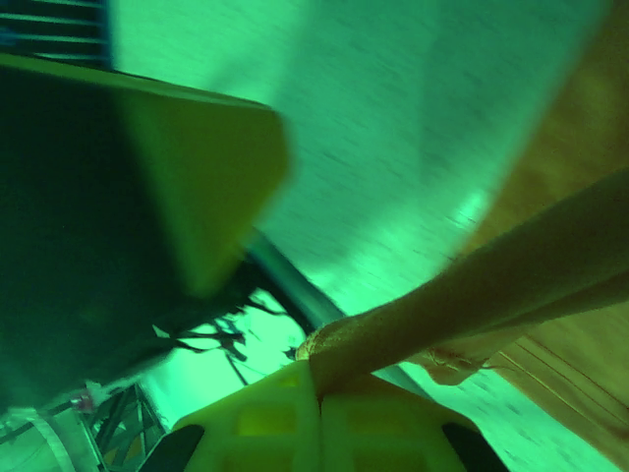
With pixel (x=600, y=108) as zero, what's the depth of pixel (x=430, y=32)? ~3.3 cm
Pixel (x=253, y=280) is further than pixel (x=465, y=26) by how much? ~16.6 cm
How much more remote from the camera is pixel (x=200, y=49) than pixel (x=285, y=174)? ~19.5 cm
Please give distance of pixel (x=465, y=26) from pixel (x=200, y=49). ~20.5 cm
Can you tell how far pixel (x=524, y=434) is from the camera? ~17.5 cm
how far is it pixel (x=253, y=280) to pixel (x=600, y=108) ~24.8 cm
